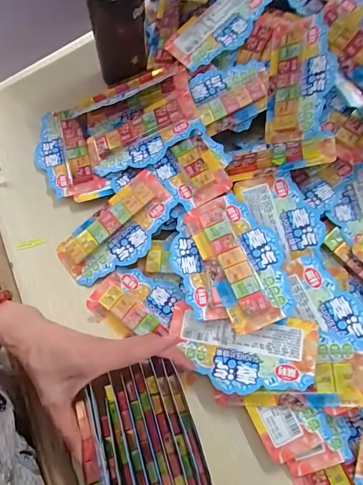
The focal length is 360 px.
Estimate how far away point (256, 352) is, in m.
0.351
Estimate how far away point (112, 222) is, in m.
0.408
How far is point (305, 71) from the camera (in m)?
0.410
